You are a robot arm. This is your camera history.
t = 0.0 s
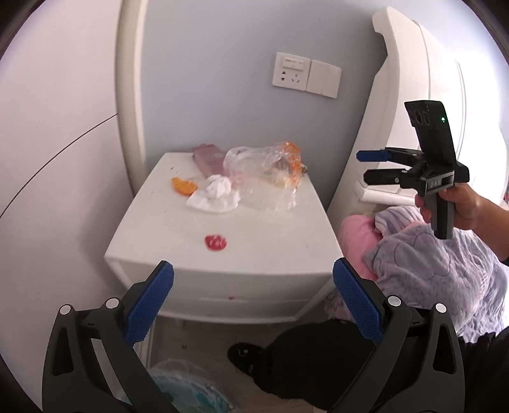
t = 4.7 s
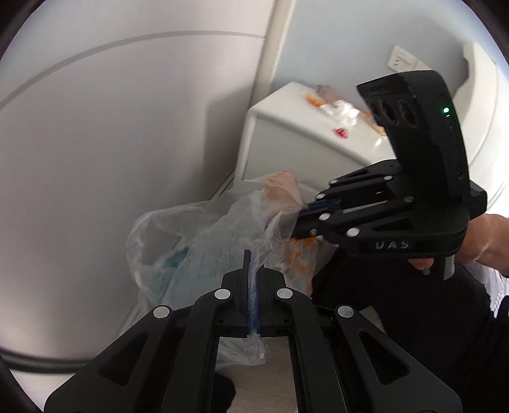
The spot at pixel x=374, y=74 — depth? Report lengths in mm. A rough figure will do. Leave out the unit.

404

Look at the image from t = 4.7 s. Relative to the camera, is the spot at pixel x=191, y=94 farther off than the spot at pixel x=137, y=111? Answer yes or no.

yes

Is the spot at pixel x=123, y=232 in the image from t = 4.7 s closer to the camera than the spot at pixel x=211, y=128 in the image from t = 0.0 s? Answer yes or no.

yes

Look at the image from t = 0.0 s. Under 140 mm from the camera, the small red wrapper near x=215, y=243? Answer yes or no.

no

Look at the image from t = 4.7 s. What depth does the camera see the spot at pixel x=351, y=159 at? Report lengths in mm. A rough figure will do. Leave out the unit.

319

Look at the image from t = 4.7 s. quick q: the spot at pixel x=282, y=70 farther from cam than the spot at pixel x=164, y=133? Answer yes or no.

yes

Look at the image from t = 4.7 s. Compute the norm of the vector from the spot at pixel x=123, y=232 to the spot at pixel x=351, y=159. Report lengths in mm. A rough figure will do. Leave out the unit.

457

